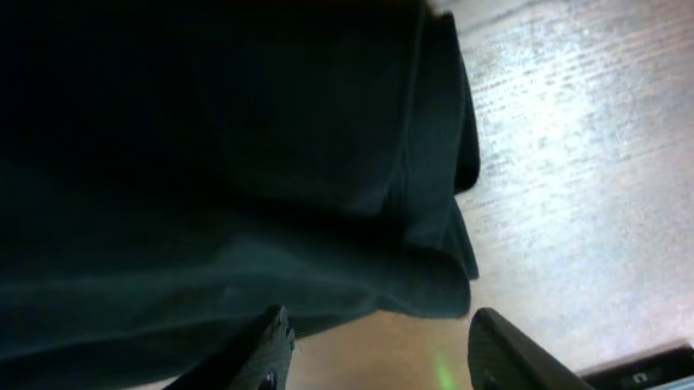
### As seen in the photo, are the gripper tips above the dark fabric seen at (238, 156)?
No.

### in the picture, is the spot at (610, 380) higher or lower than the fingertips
The spot at (610, 380) is lower in the picture.

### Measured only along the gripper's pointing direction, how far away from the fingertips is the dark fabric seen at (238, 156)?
Moving straight along its axis, the tool tip reaches the level of the dark fabric seen at (238, 156) after 32 millimeters.

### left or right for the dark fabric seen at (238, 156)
To center on the dark fabric seen at (238, 156), the arm must translate left.

